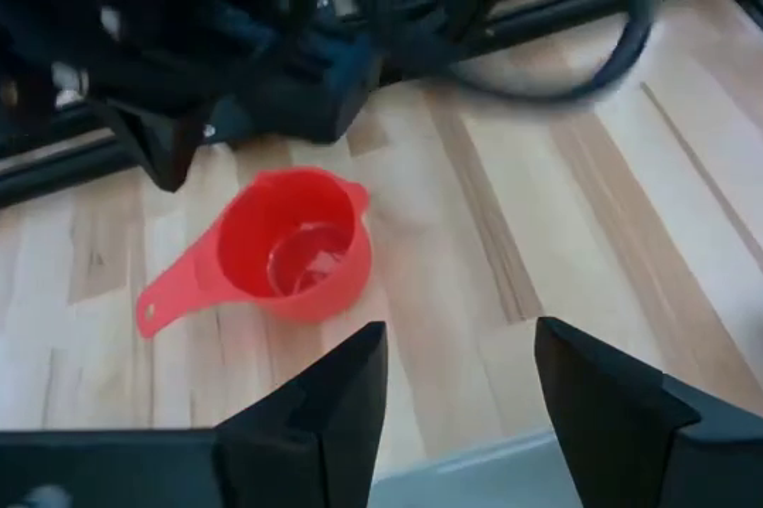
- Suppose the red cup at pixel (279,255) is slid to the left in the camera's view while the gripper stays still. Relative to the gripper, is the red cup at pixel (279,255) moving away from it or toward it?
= away from it
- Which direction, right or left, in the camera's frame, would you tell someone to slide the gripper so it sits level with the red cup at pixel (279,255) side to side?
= left
